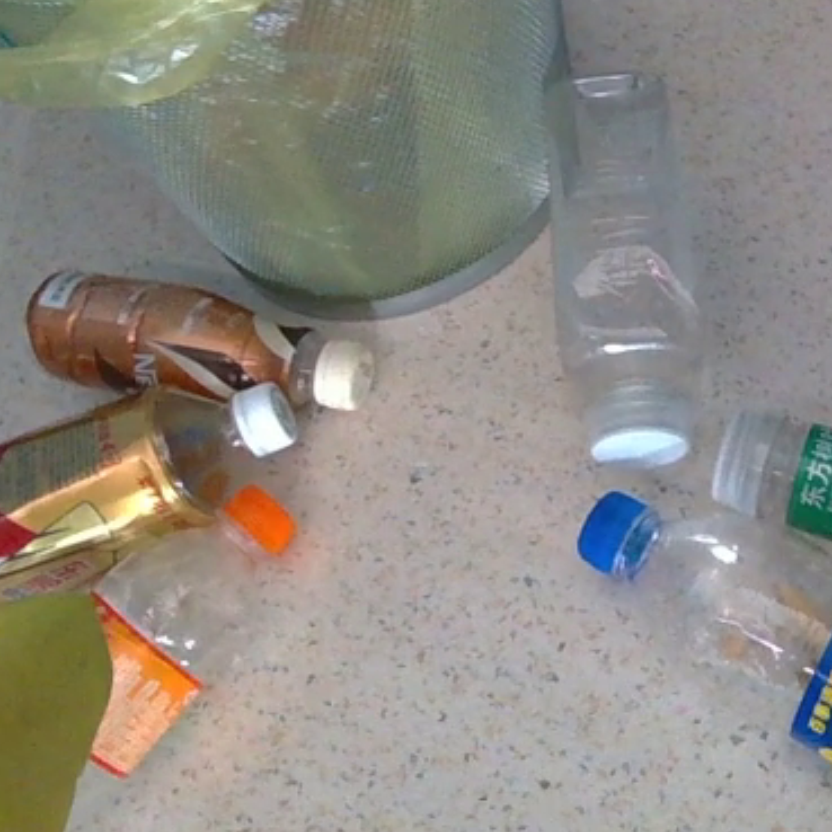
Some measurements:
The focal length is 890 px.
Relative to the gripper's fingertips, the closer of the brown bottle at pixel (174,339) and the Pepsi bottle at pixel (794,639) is the Pepsi bottle.
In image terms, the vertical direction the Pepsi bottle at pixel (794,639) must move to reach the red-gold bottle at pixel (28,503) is up.
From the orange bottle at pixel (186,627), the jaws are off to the right as seen in the photo.
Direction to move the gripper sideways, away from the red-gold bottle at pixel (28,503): right.
